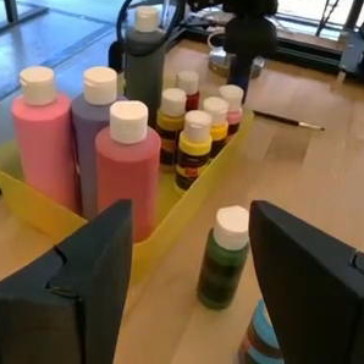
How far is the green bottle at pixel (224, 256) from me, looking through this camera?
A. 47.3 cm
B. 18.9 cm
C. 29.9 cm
C.
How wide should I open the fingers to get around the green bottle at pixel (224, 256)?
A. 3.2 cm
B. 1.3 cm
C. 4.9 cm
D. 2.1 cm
A.
